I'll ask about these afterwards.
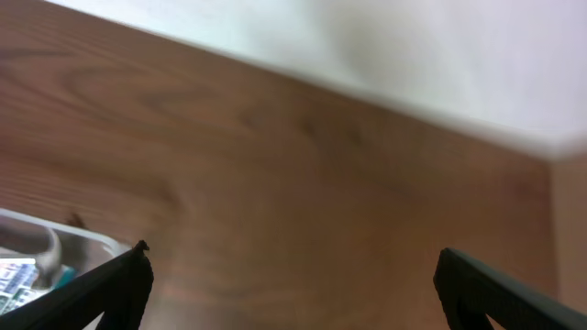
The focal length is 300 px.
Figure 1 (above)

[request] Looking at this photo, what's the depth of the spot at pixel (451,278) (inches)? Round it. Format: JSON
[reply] {"estimate_in": 3}
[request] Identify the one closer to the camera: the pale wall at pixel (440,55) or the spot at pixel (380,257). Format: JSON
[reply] {"estimate": "pale wall at pixel (440,55)"}
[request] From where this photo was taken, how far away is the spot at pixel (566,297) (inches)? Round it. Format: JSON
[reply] {"estimate_in": 18}
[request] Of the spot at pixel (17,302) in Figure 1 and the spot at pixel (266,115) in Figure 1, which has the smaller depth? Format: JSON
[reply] {"estimate": "spot at pixel (17,302) in Figure 1"}
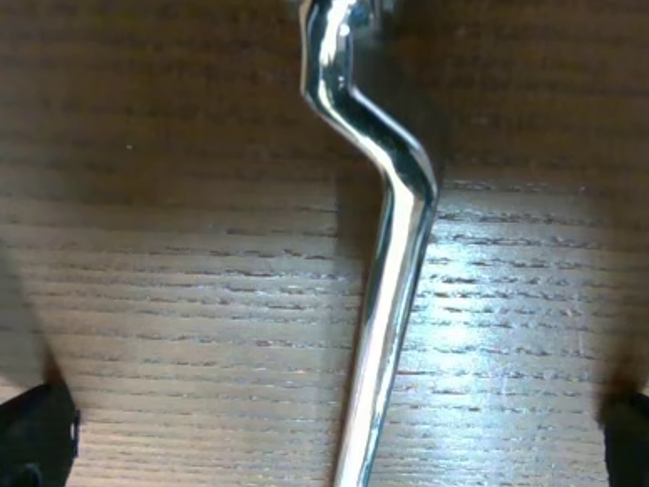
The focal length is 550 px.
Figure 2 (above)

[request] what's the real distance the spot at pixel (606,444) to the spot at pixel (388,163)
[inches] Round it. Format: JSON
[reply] {"estimate_in": 3}
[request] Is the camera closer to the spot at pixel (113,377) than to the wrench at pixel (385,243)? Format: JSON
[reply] {"estimate": false}
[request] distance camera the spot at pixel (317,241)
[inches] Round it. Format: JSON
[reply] {"estimate_in": 3}
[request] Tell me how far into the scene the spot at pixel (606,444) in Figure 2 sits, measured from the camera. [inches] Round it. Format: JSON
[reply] {"estimate_in": 4}
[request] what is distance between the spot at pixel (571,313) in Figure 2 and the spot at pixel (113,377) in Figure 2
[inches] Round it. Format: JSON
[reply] {"estimate_in": 3}
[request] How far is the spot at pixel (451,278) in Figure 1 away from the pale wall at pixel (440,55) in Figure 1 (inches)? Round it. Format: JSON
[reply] {"estimate_in": 14}
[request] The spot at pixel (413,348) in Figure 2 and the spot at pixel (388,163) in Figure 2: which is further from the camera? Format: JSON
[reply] {"estimate": "spot at pixel (413,348) in Figure 2"}
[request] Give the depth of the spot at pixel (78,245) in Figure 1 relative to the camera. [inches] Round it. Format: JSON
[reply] {"estimate_in": 14}
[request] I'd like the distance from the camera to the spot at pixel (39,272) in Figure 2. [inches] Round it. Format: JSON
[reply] {"estimate_in": 3}
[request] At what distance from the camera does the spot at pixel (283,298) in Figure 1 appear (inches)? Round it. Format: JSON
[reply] {"estimate_in": 15}
